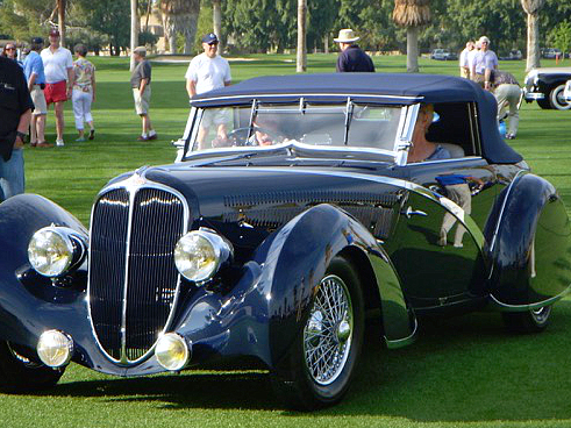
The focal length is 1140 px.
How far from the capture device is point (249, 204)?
222 inches

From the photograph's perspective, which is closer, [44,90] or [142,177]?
[142,177]

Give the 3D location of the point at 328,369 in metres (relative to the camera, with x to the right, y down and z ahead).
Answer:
(0.21, 0.76, 5.55)

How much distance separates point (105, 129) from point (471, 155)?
18613mm

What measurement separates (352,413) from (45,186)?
1043cm

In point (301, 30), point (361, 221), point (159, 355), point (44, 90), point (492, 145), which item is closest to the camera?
point (159, 355)

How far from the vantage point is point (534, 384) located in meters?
6.01

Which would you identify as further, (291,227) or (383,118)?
(383,118)

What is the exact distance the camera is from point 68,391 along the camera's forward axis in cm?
598

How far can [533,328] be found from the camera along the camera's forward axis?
732 centimetres

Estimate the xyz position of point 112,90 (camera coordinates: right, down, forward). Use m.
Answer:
(-6.82, -4.88, 44.71)

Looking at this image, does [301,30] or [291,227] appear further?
[301,30]

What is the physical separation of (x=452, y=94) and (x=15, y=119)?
3.47 meters

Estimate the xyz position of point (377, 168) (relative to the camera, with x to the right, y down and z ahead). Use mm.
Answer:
(515, -258, 6411)

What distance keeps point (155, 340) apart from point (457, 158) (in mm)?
2616

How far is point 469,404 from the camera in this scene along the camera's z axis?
5620 millimetres

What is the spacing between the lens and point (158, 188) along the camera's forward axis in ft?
17.8

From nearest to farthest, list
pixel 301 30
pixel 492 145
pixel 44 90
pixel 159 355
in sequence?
pixel 159 355 → pixel 492 145 → pixel 44 90 → pixel 301 30

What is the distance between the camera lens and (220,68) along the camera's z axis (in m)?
16.4

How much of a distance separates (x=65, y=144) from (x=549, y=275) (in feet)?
49.7

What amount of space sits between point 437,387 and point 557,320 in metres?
2.12

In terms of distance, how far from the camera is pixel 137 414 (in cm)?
544

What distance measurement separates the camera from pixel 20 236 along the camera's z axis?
5988 millimetres
